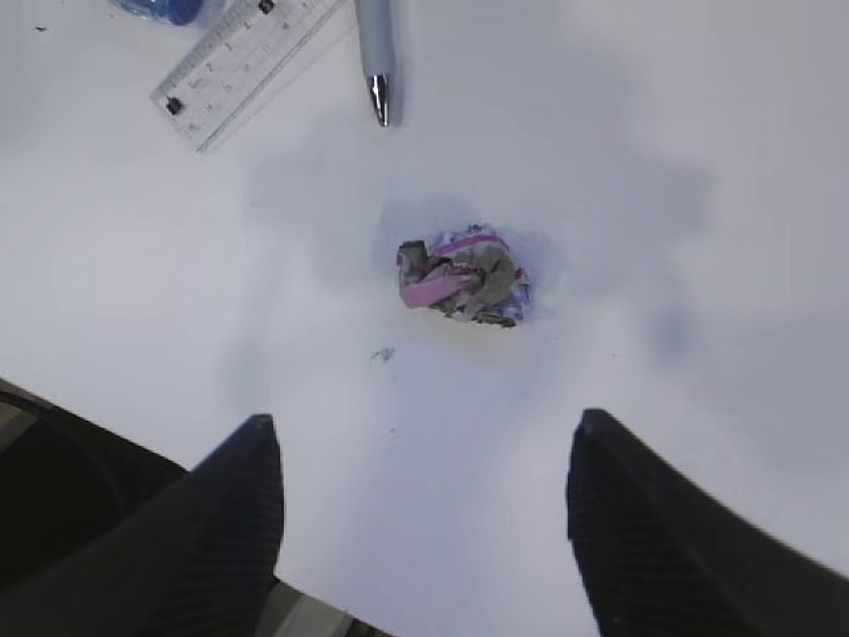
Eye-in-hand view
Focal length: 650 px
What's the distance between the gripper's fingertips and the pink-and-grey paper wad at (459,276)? 3.8 in
